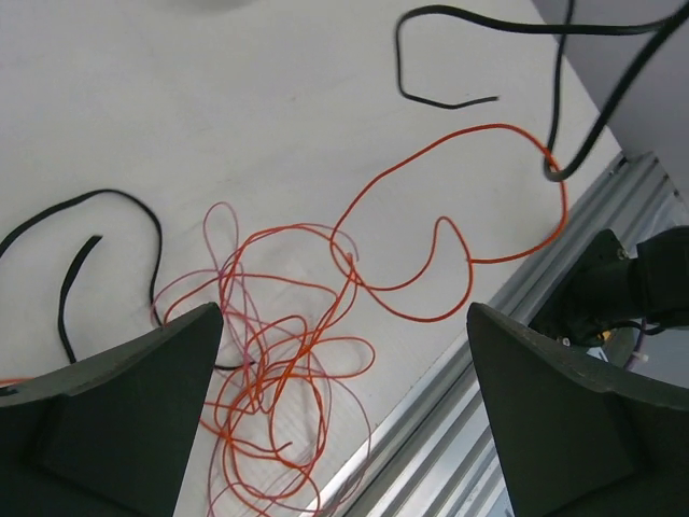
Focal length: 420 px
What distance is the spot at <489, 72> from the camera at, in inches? 19.4 inches from the camera.
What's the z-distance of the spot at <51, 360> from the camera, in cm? 24.8 centimetres from the camera.
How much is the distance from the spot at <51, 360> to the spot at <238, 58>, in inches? I'd say 10.4 inches.
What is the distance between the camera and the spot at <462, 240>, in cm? It's 41.8 centimetres away.
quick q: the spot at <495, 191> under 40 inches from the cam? yep
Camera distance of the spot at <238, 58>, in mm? The depth is 348 millimetres.
